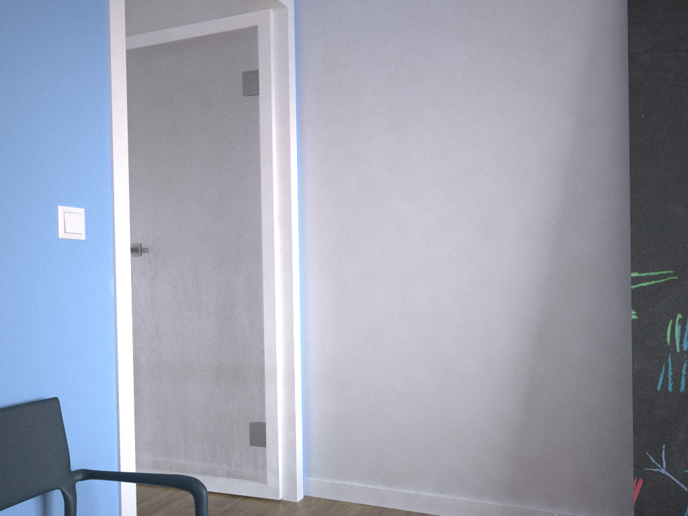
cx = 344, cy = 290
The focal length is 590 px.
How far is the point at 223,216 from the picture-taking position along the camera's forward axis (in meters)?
2.60

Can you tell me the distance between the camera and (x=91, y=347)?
1.54 meters

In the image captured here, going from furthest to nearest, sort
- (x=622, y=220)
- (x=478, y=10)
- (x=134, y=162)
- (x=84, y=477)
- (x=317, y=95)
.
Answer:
(x=134, y=162) > (x=317, y=95) > (x=478, y=10) > (x=622, y=220) > (x=84, y=477)

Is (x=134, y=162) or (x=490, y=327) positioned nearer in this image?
(x=490, y=327)

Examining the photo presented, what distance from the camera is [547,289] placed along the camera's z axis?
2.17 m

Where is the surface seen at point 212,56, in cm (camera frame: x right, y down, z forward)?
(-57, -102, 260)

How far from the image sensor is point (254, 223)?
2.54m

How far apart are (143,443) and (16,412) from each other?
1560 mm

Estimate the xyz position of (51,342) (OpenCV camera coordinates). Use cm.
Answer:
(-70, 13, 143)

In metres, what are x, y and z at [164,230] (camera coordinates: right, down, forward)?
(-0.81, -0.28, 2.70)

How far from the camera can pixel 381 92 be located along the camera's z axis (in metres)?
2.42

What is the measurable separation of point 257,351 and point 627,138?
1.64 m

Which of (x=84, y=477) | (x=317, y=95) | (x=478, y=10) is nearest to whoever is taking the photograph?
(x=84, y=477)

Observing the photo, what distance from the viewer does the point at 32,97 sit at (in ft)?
4.56

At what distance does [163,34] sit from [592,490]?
2.58 m

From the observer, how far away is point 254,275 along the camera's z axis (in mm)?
2548

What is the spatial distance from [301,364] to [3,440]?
143 cm

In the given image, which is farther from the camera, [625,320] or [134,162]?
[134,162]

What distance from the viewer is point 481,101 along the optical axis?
7.39 ft

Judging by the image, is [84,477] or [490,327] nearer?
[84,477]

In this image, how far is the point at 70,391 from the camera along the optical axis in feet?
4.86

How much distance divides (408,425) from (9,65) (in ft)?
5.92

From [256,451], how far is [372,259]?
0.97m
